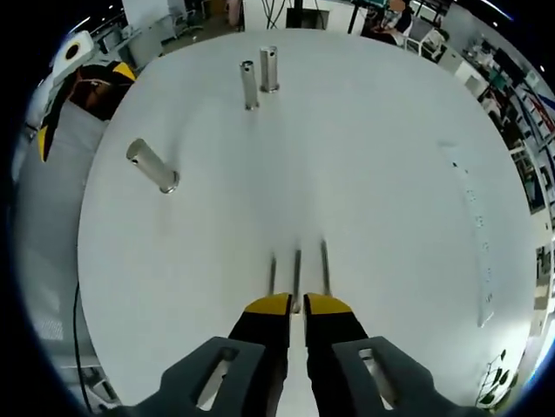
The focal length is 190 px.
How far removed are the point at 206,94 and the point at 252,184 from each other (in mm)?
170

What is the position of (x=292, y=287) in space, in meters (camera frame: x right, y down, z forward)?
(0.011, 0.063, 0.138)

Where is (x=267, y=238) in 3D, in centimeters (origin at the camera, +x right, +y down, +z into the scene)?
(-0.8, 2.5, 15.1)

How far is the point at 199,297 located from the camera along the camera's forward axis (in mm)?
135

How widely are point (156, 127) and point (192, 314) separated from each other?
0.773 ft

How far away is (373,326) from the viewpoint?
122 mm

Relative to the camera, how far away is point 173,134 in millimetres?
192

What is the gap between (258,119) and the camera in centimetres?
19.4

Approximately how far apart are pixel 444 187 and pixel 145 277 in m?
0.359

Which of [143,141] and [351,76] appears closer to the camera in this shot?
[143,141]

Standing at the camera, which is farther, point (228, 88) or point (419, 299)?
point (228, 88)

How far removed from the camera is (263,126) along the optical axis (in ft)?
0.623

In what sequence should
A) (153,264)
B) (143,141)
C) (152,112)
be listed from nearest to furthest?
(143,141) → (153,264) → (152,112)

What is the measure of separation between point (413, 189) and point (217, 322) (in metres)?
0.235

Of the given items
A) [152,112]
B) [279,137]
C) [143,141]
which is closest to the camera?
[143,141]

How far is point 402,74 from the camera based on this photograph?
25.5cm

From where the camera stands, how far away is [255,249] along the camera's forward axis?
148 millimetres

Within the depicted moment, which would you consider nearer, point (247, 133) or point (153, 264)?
point (153, 264)

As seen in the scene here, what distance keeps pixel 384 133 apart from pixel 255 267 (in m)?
0.212

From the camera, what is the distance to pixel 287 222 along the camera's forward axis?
0.155m

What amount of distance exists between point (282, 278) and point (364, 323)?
8.4 cm

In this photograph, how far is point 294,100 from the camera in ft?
0.671

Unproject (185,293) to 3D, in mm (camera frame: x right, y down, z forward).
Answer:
(-82, 74, 136)
